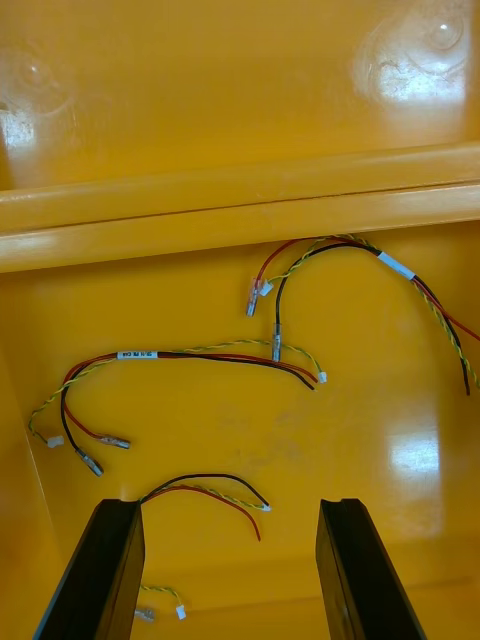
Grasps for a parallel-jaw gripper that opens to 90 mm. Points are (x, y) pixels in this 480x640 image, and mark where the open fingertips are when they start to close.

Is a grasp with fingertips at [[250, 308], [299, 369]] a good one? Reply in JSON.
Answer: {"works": false, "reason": "blocked"}

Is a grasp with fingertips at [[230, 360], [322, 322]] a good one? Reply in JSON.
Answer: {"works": true}

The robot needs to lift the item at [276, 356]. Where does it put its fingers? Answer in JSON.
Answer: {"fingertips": [[240, 339], [309, 322]]}

